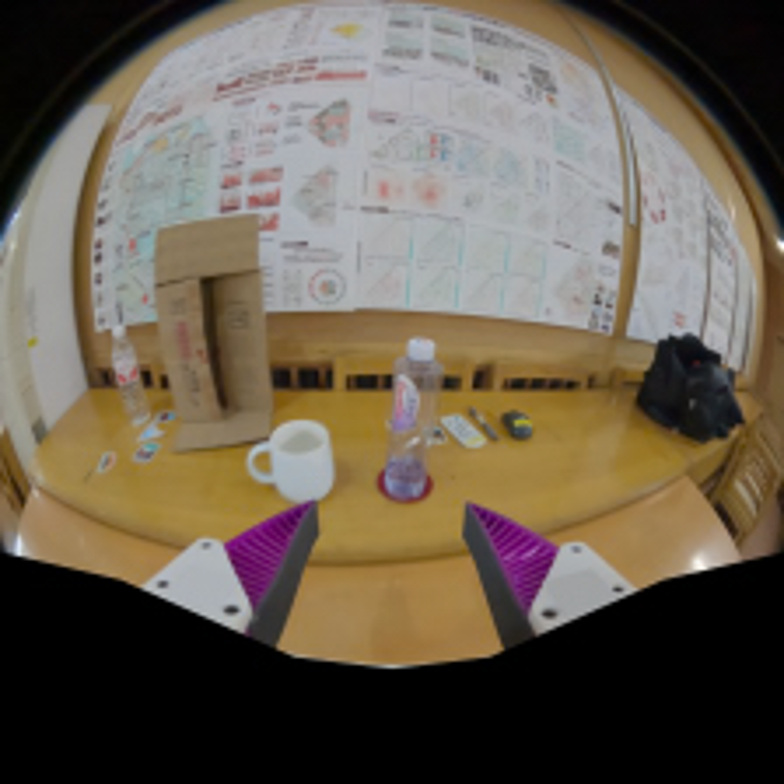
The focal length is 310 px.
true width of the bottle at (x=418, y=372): 5 centimeters
